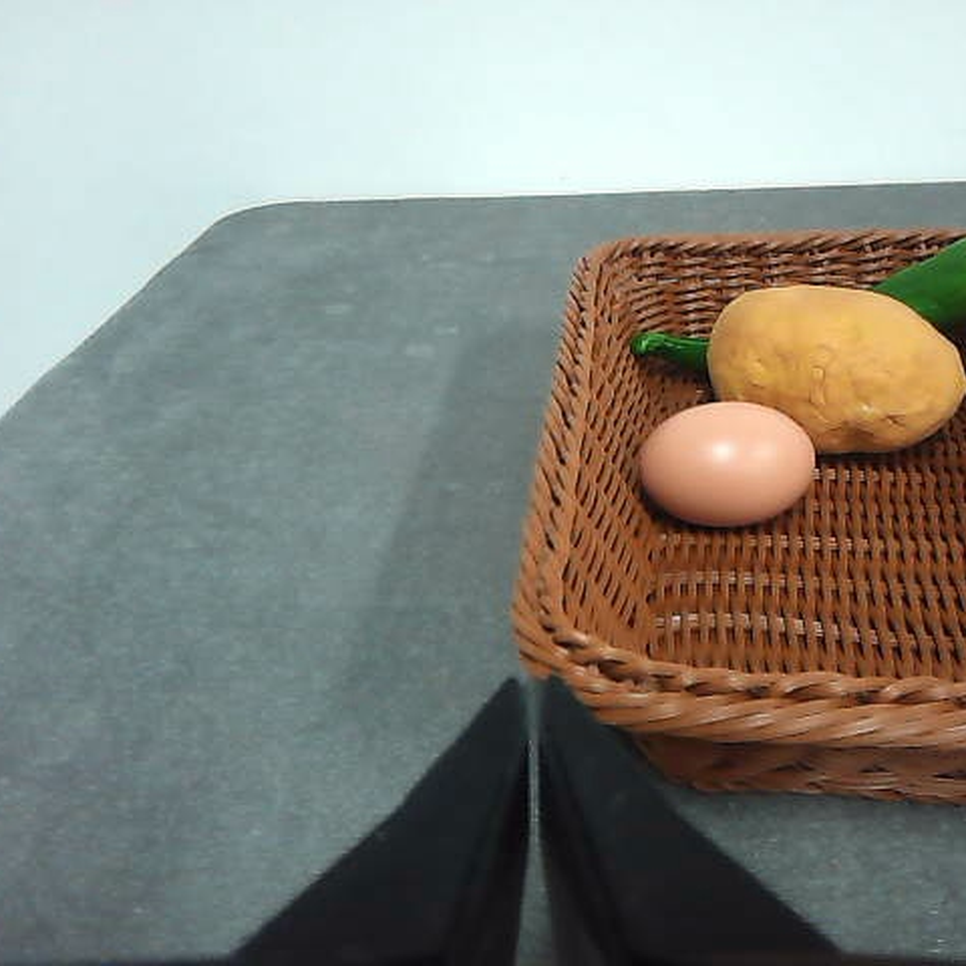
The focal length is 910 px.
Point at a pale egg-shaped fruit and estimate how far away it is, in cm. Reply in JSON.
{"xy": [723, 463], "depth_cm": 30.0}
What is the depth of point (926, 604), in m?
0.288
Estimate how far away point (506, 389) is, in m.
0.441
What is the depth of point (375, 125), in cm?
68.0
